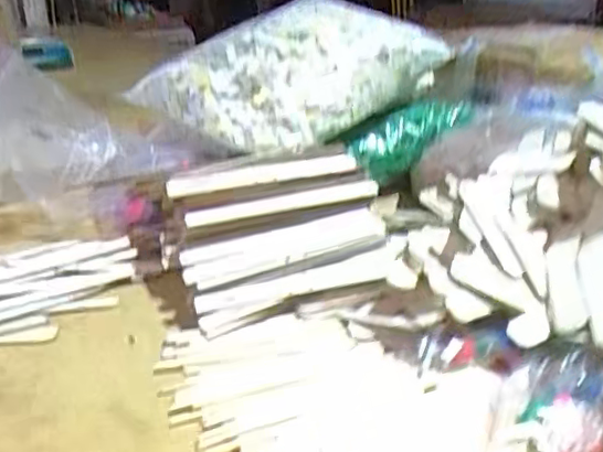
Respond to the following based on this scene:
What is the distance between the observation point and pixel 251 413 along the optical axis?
1.617ft

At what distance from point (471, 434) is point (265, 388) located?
0.526 ft

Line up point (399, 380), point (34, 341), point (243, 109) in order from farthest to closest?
1. point (243, 109)
2. point (34, 341)
3. point (399, 380)

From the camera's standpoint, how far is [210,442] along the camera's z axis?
472 millimetres

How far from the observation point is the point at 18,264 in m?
0.694

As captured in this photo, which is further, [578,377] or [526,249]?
[526,249]

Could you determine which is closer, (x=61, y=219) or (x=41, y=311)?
(x=41, y=311)

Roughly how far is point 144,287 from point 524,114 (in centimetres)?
61.7

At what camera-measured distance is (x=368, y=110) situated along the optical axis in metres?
0.882

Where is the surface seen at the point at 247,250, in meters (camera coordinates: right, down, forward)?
(-0.050, 0.024, 0.634)

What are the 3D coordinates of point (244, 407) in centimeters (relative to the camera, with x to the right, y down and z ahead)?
(-4.3, 13.9, 50.1)

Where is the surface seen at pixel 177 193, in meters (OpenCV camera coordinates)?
(-0.126, -0.032, 0.688)

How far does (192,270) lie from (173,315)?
0.202ft

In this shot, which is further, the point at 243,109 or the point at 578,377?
the point at 243,109

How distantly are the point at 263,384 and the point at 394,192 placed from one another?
1.477ft

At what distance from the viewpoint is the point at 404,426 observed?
1.539 feet

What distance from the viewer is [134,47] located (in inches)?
102.91

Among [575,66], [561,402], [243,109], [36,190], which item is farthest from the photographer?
[575,66]

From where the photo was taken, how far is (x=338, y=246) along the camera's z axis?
2.137 ft

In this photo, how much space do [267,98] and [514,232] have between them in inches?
13.29

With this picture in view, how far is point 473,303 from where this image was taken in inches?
22.71

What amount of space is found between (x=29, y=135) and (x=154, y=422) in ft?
1.539

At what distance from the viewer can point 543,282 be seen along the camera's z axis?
1.922ft
